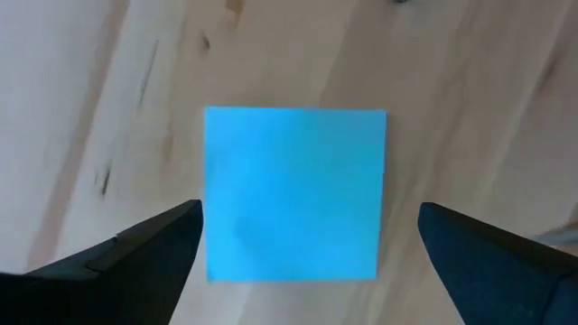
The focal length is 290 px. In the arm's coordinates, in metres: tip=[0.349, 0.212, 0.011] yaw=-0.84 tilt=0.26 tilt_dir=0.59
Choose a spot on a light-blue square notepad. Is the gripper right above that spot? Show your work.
Light-blue square notepad: pixel (293, 193)
Where the gripper would land: (312, 204)
Error right in the image ~ -0.009 m
Error up in the image ~ 0.005 m
Image right, in the arm's axes = (cos(yaw), sin(yaw)) = (cos(-0.84), sin(-0.84)) = (0.667, -0.745)
Image up, in the arm's axes = (-sin(yaw), cos(yaw)) = (0.745, 0.667)
Move = error right * image right + error up * image up = -0.009 * (0.667, -0.745) + 0.005 * (0.745, 0.667) = (-0.002, 0.010) m
Goal = tip + move = (0.349, 0.212) + (-0.002, 0.010) = (0.347, 0.222) m
Length of the move = sqrt((-0.002)**2 + 0.010**2) = 0.010 m
Lined up (within 0.02 m)? 0.010 < 0.02, so yes
